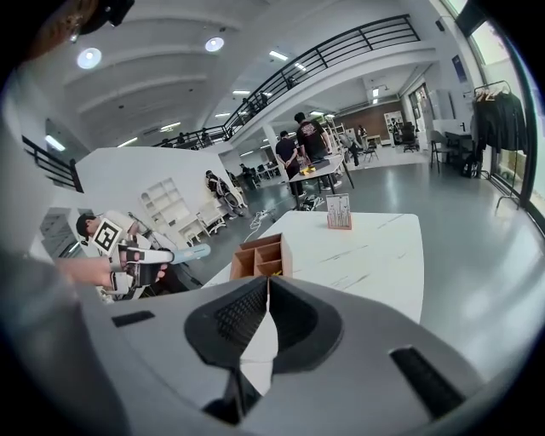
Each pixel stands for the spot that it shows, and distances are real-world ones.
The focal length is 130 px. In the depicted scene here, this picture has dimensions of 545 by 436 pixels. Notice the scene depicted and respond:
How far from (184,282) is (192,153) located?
339.5 centimetres

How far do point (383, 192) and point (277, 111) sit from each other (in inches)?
144.74

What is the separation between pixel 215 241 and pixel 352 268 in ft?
9.798

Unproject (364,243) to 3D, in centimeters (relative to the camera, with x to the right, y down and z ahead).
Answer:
(31.8, 9.6, 38.1)

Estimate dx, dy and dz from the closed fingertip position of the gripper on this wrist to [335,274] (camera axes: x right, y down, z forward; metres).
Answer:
(0.196, 0.124, 0.233)

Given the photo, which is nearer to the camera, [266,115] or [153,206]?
[153,206]

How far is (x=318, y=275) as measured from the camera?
0.363 metres

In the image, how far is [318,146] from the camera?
7.248 feet

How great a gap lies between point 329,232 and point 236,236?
2.389m

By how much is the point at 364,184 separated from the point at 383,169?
1.095 m

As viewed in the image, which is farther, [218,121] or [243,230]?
[218,121]

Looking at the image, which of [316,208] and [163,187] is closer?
[316,208]

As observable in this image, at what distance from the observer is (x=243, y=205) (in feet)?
12.855

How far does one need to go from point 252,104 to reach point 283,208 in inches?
171.08

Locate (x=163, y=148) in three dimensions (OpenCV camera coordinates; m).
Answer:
(-2.949, -1.816, 2.661)

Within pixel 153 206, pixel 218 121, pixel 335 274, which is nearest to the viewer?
pixel 335 274

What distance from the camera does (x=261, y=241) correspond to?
0.476 metres

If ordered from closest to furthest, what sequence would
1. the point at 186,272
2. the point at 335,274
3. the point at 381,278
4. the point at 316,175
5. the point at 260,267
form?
the point at 381,278
the point at 335,274
the point at 260,267
the point at 316,175
the point at 186,272

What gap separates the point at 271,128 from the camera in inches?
156.18

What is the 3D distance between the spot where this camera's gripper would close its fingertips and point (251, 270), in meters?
0.411

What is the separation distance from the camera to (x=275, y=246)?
1.356ft

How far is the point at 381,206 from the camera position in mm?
1583

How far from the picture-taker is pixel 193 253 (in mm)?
274

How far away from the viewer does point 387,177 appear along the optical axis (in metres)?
2.167

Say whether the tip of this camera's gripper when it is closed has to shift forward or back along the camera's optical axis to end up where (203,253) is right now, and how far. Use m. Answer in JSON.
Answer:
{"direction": "forward", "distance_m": 0.178}

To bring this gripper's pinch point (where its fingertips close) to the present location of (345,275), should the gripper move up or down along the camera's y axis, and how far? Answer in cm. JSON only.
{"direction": "down", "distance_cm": 12.1}

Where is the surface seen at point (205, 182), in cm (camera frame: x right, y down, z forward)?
(-193.7, -95.9, 350.6)
